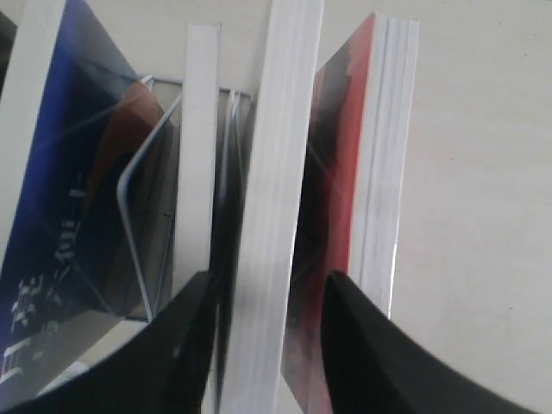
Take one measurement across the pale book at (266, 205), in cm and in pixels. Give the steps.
Physical size: about 1.7 cm
Edges: (245, 203), (299, 210)
Apparent size = sqrt((299 - 245)^2 + (210 - 203)^2) = 54 px
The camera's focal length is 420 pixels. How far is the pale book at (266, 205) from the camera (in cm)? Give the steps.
Distance = focal length * physical size / apparent size = 420 * 1.7 / 54 = 13.2 cm
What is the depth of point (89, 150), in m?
0.173
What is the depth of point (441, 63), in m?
0.379
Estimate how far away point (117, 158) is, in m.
0.212
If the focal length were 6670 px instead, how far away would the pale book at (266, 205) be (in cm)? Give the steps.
Distance = focal length * physical size / apparent size = 6670 * 1.7 / 54 = 210.0 cm
